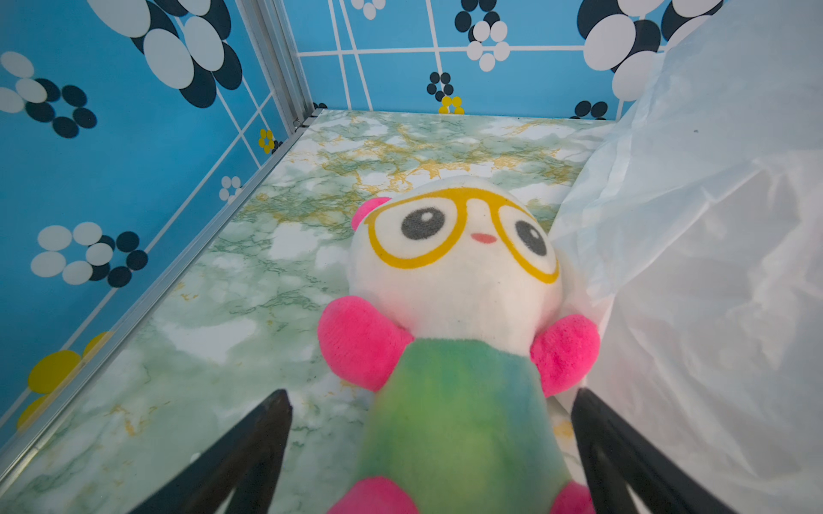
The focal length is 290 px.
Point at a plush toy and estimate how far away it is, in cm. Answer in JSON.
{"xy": [441, 334], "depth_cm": 12.3}
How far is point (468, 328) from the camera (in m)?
0.12
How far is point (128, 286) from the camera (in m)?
0.26
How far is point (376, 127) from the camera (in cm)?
37.4
